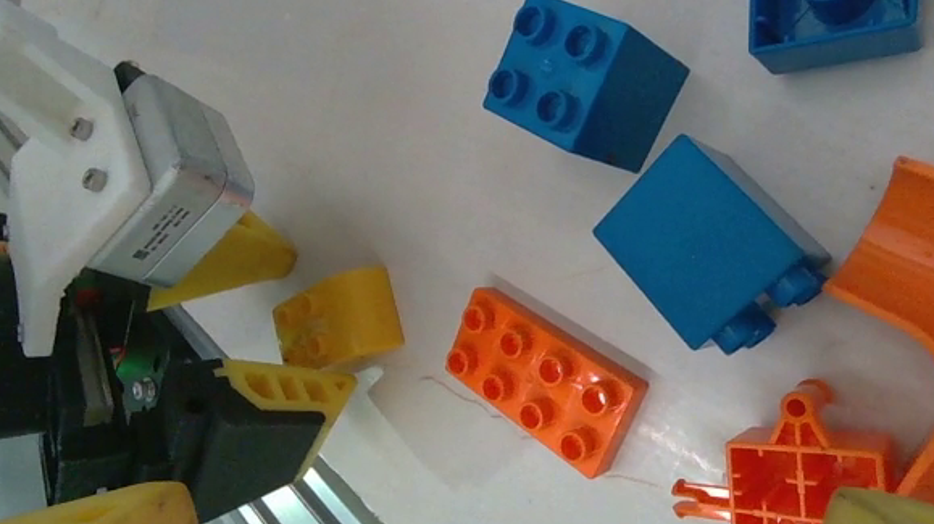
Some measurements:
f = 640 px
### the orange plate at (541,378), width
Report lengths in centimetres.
3 cm

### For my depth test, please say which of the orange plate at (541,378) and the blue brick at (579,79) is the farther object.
the orange plate

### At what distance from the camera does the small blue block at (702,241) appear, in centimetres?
14 cm

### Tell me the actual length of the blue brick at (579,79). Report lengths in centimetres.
5 cm

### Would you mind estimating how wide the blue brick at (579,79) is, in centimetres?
3 cm

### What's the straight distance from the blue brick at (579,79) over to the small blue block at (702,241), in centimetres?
5 cm

